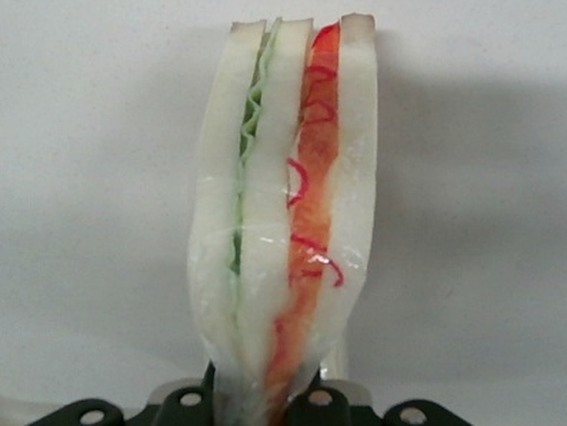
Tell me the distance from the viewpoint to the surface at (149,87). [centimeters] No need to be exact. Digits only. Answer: 22
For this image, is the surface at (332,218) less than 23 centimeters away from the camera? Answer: Yep
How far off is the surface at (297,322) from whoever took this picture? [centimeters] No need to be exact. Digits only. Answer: 12
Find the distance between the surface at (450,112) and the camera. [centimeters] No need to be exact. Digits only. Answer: 21
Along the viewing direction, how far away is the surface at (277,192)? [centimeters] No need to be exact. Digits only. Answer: 13
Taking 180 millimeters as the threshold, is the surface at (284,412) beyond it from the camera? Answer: Nope
